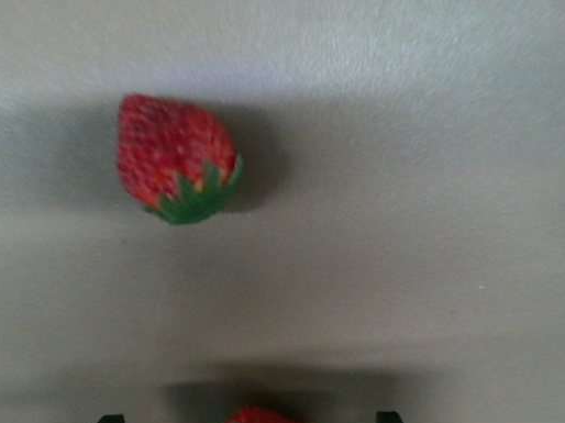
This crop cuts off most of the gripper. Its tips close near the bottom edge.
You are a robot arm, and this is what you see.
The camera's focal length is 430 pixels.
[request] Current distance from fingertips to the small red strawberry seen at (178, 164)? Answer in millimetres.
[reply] 106
